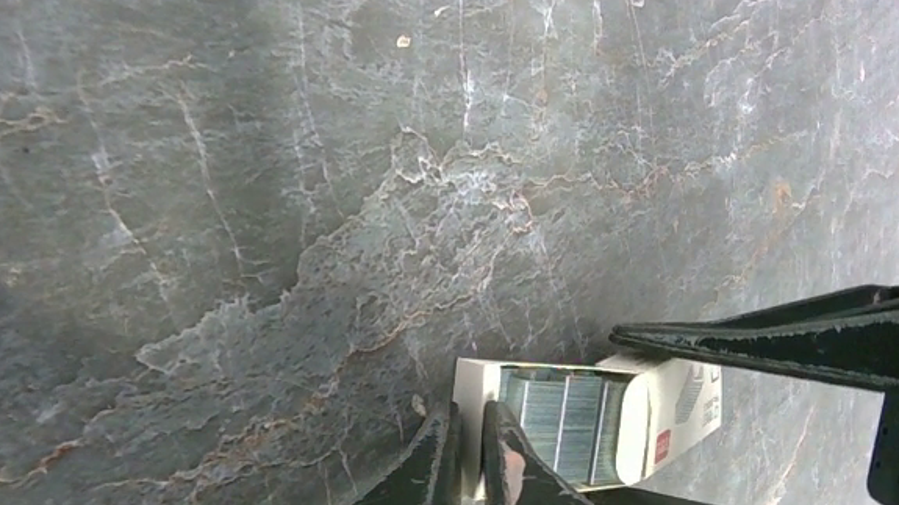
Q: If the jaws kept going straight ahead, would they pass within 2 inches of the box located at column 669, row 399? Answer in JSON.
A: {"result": false}
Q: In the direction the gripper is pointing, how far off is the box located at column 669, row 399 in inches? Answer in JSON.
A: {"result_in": 1.0}
